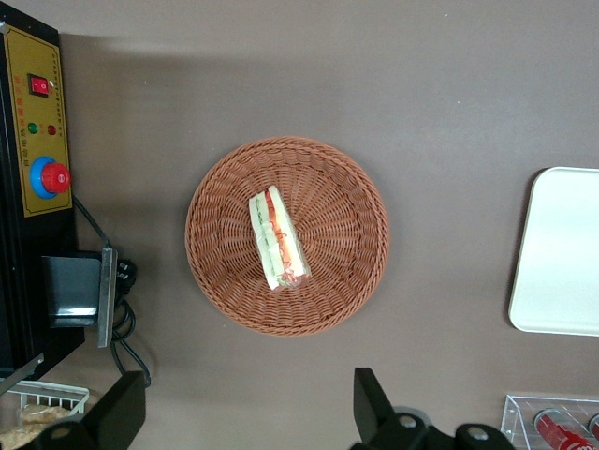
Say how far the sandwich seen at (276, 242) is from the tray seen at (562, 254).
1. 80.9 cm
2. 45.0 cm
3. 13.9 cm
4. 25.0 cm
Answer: 2
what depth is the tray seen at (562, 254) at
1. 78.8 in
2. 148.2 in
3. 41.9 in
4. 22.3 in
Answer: 4
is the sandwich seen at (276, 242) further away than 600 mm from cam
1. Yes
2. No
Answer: 2
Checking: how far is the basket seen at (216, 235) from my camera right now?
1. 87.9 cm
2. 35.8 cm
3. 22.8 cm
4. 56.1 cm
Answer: 4
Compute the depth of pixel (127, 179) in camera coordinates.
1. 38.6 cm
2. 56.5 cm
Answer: 2
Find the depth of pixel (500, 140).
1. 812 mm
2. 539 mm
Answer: 2
